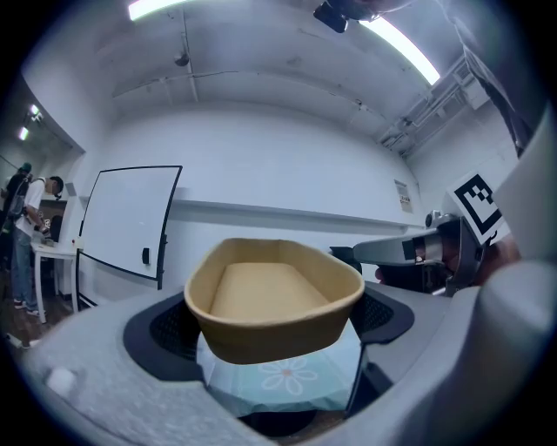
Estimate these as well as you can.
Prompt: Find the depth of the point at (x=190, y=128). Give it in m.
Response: The depth is 1.208 metres.

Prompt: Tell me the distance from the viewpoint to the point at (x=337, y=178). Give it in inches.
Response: I'd estimate 56.9 inches.

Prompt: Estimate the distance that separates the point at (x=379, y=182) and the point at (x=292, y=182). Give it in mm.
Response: Around 1422 millimetres, point to point.

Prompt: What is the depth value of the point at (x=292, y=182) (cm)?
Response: Roughly 128.8 centimetres from the viewpoint.

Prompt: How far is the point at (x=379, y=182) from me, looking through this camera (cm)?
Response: Approximately 164.7 centimetres.

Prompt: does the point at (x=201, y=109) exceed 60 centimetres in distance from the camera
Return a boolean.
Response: true

